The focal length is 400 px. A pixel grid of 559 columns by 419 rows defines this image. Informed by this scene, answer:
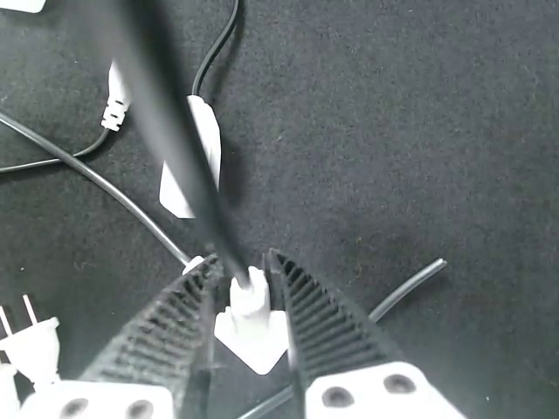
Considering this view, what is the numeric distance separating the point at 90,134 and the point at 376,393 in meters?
0.184

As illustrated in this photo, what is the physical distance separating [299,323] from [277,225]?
0.308 feet

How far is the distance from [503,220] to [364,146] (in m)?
0.072

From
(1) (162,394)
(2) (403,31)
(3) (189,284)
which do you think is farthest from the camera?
(2) (403,31)

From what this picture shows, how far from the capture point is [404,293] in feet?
0.585

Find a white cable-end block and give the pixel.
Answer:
[251,328]

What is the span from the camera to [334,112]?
198 mm

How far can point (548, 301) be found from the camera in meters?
0.178

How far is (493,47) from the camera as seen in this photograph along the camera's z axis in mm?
199

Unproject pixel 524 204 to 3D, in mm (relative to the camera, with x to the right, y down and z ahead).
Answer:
(116, 0, 185)

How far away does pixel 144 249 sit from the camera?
7.55 inches

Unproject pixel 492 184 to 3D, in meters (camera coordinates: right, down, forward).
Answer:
(0.102, -0.009, 0.188)

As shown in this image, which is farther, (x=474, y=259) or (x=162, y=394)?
(x=474, y=259)

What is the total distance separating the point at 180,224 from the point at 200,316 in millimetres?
99

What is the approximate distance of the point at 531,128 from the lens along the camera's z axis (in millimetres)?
191

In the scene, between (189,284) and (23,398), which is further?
(23,398)

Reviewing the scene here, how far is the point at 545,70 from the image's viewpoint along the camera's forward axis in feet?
0.641

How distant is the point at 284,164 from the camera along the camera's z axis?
195 mm
